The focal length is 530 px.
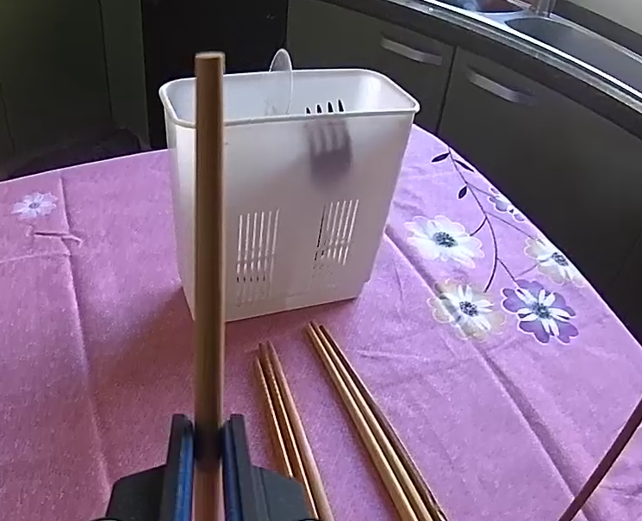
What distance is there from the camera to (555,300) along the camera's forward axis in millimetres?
442

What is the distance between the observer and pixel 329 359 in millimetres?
354

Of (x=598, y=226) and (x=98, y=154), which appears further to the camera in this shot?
(x=98, y=154)

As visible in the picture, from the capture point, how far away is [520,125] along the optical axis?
825 millimetres

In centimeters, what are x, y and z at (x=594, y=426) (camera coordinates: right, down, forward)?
(20.9, 11.5, 34.3)

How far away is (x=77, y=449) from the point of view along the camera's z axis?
10.72 inches

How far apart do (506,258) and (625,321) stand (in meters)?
0.503

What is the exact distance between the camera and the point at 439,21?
0.835m

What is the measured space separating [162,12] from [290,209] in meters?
1.322

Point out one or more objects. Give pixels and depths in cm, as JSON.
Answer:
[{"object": "light wooden chopstick", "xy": [209, 254], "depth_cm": 10.8}, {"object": "white slotted utensil holder", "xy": [286, 187], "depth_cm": 30.3}, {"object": "sink", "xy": [596, 56], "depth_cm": 101.5}, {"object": "pink flowered cloth", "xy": [36, 359], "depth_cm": 31.6}]

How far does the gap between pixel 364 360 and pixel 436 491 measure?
105mm

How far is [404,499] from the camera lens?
28.1cm

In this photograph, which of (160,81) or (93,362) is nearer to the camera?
(93,362)

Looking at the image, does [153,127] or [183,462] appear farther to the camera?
[153,127]

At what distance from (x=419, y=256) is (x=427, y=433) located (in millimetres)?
176

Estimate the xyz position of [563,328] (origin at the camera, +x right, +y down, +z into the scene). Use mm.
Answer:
(209, 52, 416)

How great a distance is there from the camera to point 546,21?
1.054 meters

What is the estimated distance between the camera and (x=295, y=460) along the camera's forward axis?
0.959 feet
